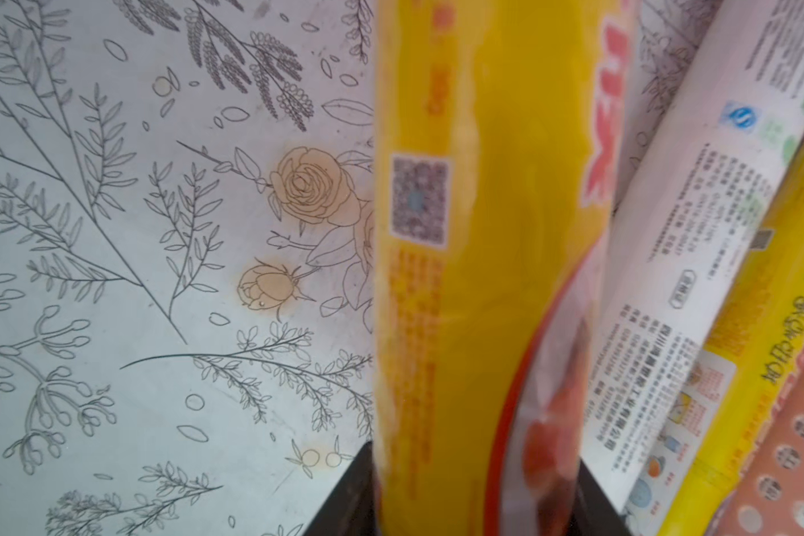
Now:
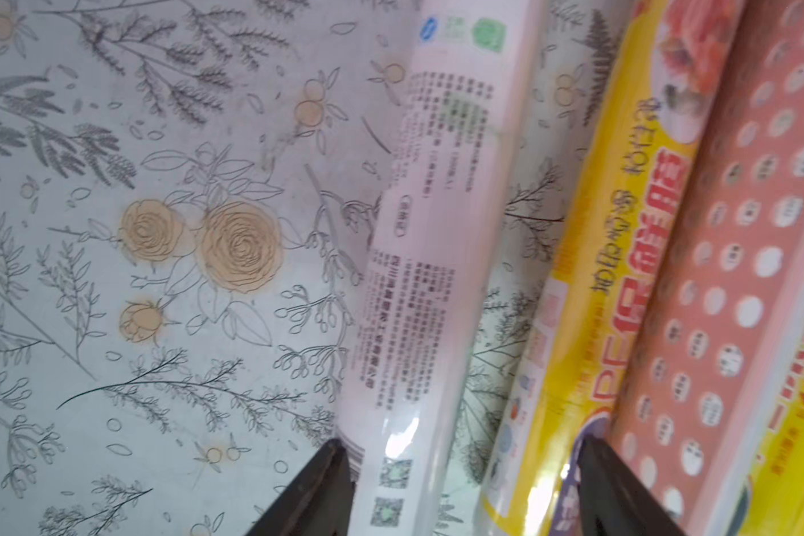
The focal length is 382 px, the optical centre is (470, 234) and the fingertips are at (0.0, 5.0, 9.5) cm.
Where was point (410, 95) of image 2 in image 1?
[708, 171]
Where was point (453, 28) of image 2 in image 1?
[771, 133]
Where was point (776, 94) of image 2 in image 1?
out of view
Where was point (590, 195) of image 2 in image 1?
[769, 290]
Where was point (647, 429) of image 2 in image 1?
[778, 509]
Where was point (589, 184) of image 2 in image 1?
[768, 281]
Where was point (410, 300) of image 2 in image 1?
[669, 371]
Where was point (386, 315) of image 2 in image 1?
[643, 381]
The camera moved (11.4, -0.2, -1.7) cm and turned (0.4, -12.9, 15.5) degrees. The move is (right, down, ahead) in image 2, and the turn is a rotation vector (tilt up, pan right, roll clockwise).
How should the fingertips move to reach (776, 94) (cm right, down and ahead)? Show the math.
In image 1: out of view, so can't triangulate
Estimated depth ≈ 12.9 cm
Right of the camera ≈ 10.4 cm
Down from the camera ≈ -4.4 cm
Offset = (right, down, depth) - fingertips = (10.4, -4.4, 12.9) - (0.0, 5.0, 9.5) = (10.4, -9.4, 3.4) cm
Between the fingers? no
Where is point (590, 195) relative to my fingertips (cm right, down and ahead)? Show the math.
In image 1: (769, 290)
Lens distortion: small
Corrected for the turn = (769, 290) rotated by (-0.4, 12.9, -15.5) degrees = (947, 191)
Parallax in x = 947 - 590 = 357 px
Pixels from centre = 947 - 470 = 477 px
Depth = (focal length * move right - pixels from centre * move ahead) / parallax = (382 * 11.4 - 477 * (-1.7)) / 357 = (4354.8 - (-810.9)) / 357 = 5165.7 / 357 = 14.5 cm
Right of the camera = (x - centre x) * depth / focal length = (590 - 470) * 14.5 / 382 = 4.6 cm
Down from the camera = (y - centre y) * depth / focal length = (195 - 234) * 14.5 / 382 = -1.5 cm
Offset = (right, down, depth) - fingertips = (4.6, -1.5, 14.5) - (0.0, 5.0, 9.5) = (4.6, -6.5, 5.0) cm
Between the fingers? no
